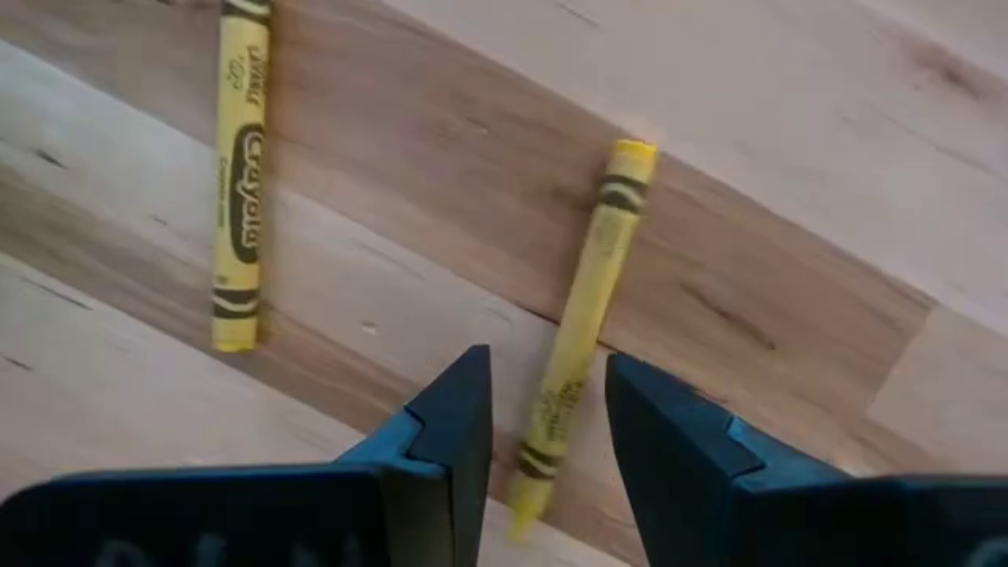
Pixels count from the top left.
- How far off is the yellow crayon seen at x=632, y=164 from whoever took this picture in centimetres? Round it. Number only.
= 10
- Along its longest axis, how long is the yellow crayon seen at x=632, y=164 in centimetres? Round it. Number only.
= 9
